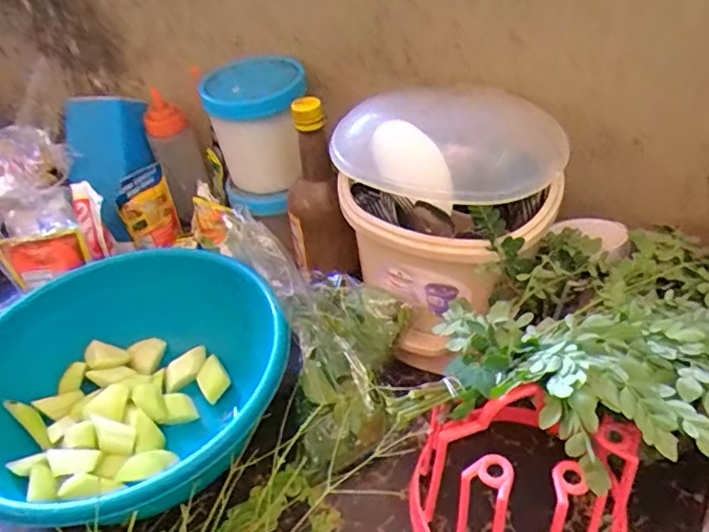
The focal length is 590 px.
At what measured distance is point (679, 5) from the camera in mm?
498

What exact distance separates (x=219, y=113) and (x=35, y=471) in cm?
41.3

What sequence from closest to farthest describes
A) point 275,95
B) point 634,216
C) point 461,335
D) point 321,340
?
point 461,335
point 321,340
point 634,216
point 275,95

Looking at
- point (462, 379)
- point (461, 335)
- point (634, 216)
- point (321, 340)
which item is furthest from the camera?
point (634, 216)

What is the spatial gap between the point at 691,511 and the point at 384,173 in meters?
0.398

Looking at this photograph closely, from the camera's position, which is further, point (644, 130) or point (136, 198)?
point (136, 198)

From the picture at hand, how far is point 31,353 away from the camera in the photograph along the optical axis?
28.13 inches

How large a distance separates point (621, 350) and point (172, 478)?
345 millimetres

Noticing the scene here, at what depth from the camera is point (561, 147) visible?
0.484m

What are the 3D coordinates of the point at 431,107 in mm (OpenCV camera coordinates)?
(71, -146, 542)

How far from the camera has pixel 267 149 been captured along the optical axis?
0.742 m

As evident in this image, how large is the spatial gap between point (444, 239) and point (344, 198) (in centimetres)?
10.5

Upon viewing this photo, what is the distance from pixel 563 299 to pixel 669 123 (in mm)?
200

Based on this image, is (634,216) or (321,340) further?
(634,216)

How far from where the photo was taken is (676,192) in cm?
59.0

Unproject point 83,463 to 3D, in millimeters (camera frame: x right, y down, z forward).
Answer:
(-261, 190, 566)

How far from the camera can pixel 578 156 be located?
610 mm

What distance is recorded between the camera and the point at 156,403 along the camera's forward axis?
615 mm

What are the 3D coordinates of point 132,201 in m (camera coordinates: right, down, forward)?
(-0.293, -0.086, 0.777)

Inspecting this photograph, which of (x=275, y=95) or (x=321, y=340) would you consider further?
(x=275, y=95)

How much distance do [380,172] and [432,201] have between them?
0.058 metres

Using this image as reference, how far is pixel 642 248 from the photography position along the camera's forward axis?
50.0cm

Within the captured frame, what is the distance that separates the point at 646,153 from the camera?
23.19 inches
